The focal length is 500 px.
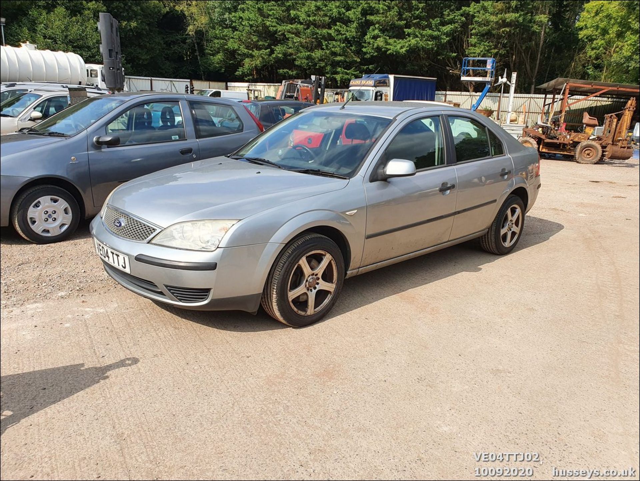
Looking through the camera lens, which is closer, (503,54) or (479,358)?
(479,358)

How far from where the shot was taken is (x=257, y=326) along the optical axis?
12.4 ft

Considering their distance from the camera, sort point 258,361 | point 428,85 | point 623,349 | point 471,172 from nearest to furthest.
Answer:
point 623,349 → point 258,361 → point 471,172 → point 428,85

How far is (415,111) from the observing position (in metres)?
4.71

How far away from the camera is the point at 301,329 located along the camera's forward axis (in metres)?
3.78

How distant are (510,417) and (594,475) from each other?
0.57m

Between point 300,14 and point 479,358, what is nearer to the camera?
point 479,358

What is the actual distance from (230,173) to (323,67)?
125 ft

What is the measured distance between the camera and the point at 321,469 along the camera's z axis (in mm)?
2381

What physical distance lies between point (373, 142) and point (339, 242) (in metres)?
0.95

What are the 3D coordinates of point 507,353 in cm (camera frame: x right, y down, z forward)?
(131, 79, 352)

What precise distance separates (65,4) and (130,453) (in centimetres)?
3551

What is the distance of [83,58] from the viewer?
31.0 meters

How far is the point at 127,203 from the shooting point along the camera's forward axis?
380cm

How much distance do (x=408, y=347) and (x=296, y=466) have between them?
143cm

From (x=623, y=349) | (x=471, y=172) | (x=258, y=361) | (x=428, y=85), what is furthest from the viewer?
(x=428, y=85)

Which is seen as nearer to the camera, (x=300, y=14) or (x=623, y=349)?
(x=623, y=349)

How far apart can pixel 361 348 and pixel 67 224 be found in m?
3.84

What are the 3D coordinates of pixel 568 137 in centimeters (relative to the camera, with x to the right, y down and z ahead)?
(843, -350, 1708)

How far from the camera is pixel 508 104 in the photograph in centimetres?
3161

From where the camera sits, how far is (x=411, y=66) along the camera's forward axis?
38.6m

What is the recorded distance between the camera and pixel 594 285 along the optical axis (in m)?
4.89

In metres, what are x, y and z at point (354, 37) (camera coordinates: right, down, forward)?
(2.61, -15.32, 38.16)
